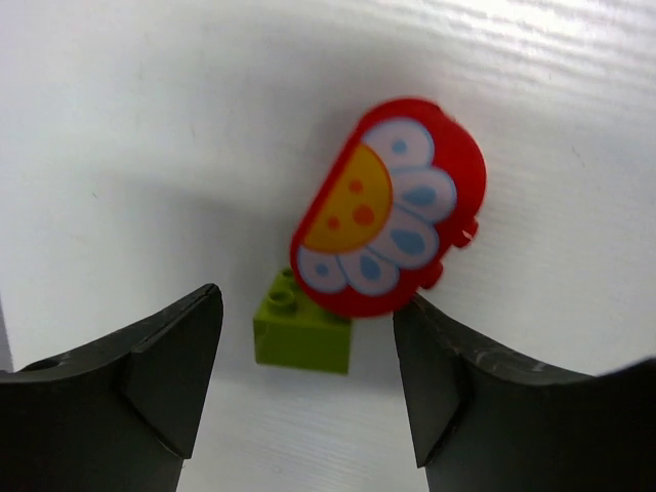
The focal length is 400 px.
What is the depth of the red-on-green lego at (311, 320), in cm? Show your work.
Physical size ≈ 3.1 cm
Edges: (256, 313), (350, 326)
Apparent size = √((350 − 256)² + (326 − 313)²) = 95 px
Depth = focal length × physical size ÷ apparent size = 400 × 3.1 ÷ 95 = 13.1 cm
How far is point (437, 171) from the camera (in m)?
0.098
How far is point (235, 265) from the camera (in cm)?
15.8
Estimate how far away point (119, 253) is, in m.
0.166
